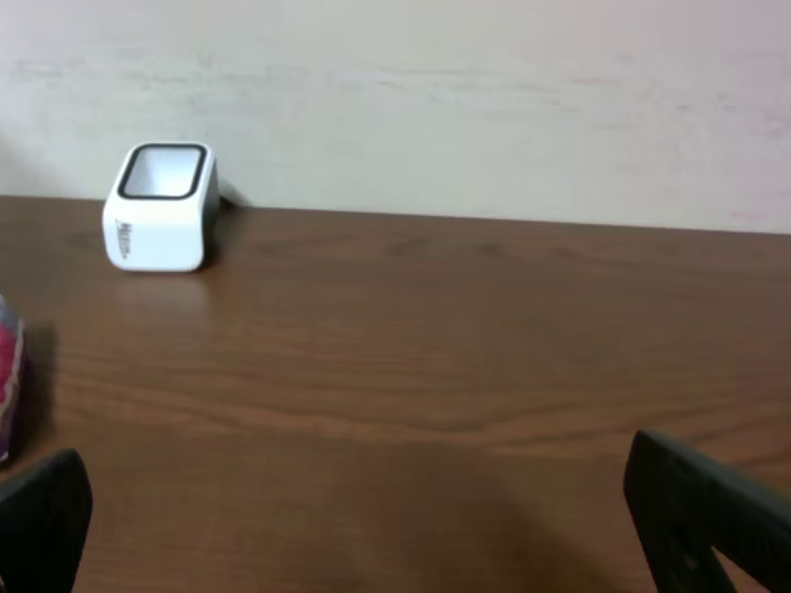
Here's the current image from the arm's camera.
Query: whats the distance to the white desktop scanner from the gripper fingers
In centimetres, please.
Result: 41.6 centimetres.
